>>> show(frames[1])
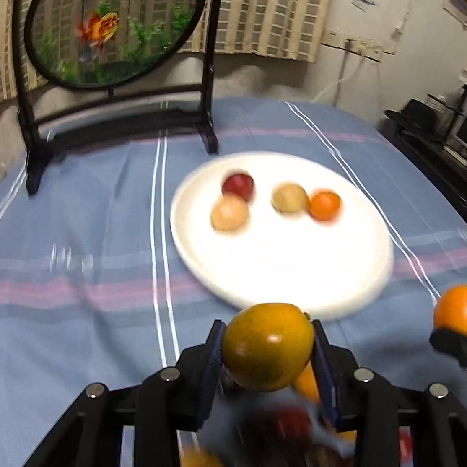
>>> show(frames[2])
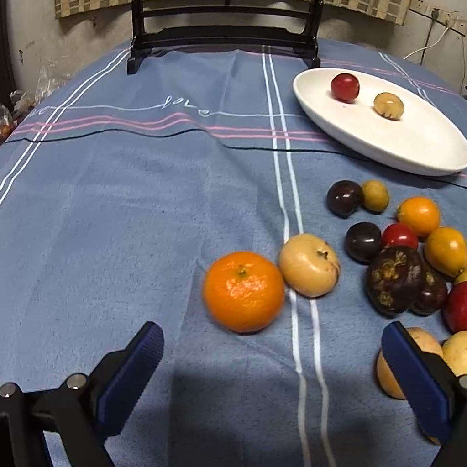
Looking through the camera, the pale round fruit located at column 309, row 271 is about 16.5 cm away.
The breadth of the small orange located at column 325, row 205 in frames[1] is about 4.1 cm.
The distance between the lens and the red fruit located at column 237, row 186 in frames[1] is 29.1 cm.
